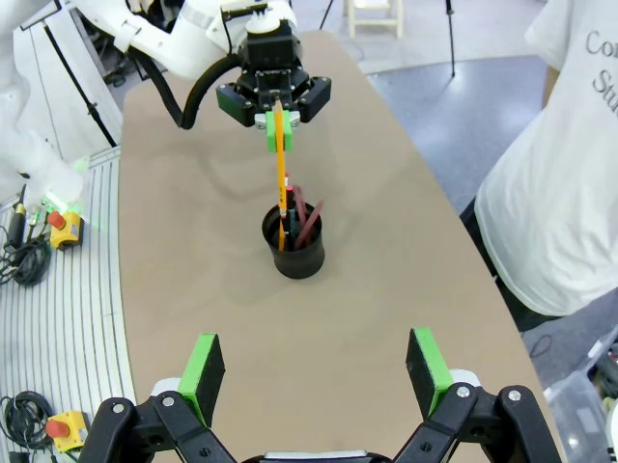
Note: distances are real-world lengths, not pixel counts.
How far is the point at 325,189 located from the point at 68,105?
1632 mm

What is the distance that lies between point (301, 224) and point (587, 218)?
432 mm

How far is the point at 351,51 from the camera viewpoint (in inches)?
93.08

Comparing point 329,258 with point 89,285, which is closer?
point 329,258

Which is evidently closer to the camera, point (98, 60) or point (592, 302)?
point (592, 302)

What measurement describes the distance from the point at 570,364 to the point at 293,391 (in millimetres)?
1480

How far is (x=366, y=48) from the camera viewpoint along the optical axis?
2371 millimetres

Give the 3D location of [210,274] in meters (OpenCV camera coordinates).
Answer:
(-0.163, 0.058, 0.560)

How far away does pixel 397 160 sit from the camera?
0.641 m

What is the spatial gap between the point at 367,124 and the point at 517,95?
6.875 ft

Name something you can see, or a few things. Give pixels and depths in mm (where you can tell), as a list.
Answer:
- pen holder (294, 245): 501 mm
- yellow pen (281, 169)
- dark red pen (306, 221): 484 mm

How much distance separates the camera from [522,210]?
0.526 metres

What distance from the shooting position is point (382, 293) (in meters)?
0.523

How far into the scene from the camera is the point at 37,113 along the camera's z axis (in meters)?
1.285

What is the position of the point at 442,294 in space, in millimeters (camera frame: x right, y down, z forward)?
(207, 86, 513)

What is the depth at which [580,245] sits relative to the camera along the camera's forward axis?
1.424 ft

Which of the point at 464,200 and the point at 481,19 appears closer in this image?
the point at 464,200

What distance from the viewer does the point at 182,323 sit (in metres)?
0.523
